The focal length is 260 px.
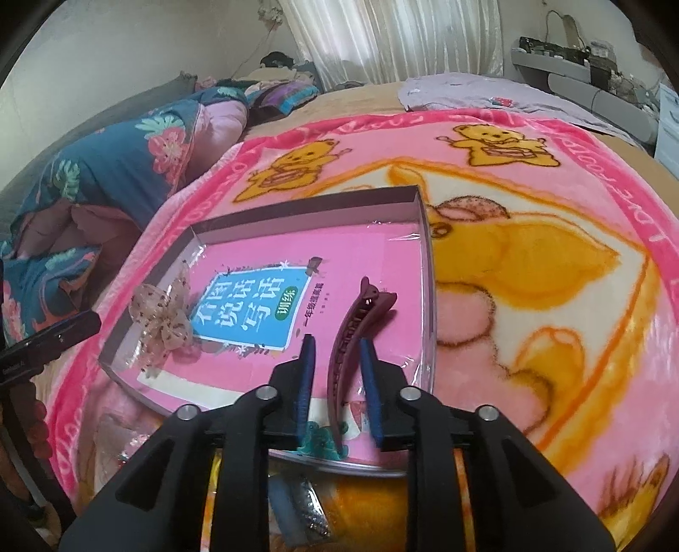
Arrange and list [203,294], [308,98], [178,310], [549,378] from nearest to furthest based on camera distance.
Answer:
[549,378]
[178,310]
[203,294]
[308,98]

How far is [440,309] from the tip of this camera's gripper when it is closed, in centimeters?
8.8

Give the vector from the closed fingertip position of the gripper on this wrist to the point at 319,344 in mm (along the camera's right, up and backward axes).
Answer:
(-13, -8, -46)

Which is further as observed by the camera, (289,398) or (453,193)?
(453,193)

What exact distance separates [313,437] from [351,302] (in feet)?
0.331

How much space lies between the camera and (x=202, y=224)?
12.36 inches

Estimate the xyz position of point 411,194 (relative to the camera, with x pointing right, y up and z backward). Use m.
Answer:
(0.070, 0.079, -0.229)

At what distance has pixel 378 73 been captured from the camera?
185.6 cm

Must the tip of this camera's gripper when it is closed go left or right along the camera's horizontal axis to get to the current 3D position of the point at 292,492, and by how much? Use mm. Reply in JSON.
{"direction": "left", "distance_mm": 22}

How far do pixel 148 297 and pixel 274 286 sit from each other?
5.48 inches

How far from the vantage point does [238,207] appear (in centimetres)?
38.6

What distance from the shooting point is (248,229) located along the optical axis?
301 mm

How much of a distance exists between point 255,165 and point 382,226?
0.412 metres

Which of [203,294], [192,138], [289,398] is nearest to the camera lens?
[289,398]

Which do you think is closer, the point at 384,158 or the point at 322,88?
the point at 384,158

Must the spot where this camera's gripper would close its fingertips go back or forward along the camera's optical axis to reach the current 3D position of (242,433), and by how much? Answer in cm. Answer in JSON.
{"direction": "back", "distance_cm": 7.1}

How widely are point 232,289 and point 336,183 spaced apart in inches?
7.91

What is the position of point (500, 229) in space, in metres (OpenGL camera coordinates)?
(0.154, 0.047, -0.207)

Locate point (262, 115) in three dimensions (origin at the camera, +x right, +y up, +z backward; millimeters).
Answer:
(-345, 768, -1012)

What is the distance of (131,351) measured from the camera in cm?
21.9

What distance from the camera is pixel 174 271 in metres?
0.293

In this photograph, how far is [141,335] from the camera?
0.200 metres

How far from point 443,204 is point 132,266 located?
517 mm

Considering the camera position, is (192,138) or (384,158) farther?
(192,138)

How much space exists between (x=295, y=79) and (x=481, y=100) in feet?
5.763

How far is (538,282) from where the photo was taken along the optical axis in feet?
0.518

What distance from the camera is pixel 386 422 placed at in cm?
6.9
